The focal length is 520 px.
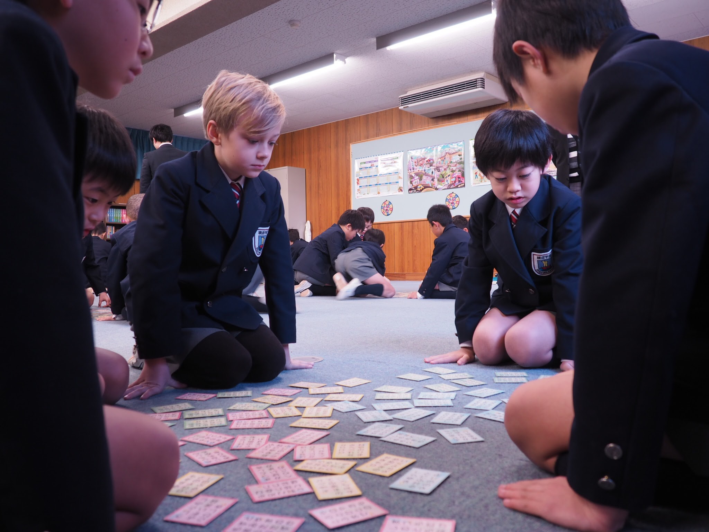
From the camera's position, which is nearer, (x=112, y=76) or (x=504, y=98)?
(x=112, y=76)

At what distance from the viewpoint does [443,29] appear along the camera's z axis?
5.07m

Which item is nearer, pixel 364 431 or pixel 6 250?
pixel 6 250

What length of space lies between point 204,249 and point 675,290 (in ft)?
4.44

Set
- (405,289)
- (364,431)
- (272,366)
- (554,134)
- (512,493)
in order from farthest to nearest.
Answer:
(405,289)
(554,134)
(272,366)
(364,431)
(512,493)

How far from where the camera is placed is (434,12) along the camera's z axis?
4867mm

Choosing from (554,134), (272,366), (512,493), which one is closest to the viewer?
(512,493)

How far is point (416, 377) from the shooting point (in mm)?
1682

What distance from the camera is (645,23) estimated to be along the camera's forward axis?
509 cm

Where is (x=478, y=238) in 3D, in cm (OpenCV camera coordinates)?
(49, -11, 204)

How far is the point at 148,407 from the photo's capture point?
4.66 ft

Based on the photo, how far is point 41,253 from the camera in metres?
0.40

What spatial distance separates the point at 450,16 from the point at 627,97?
4.78 m

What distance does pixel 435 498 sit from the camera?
2.77 feet

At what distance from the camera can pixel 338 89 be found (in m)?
7.06

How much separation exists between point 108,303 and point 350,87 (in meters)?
4.14

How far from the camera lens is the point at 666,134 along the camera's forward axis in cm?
60

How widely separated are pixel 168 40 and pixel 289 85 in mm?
1888

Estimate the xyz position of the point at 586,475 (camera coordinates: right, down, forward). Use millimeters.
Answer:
(287, 259, 646)

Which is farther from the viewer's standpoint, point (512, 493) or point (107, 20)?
point (512, 493)

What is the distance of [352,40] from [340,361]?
4.33 meters

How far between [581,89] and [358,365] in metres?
1.31

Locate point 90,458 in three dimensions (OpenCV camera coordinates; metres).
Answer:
(-0.21, 0.16, 0.42)
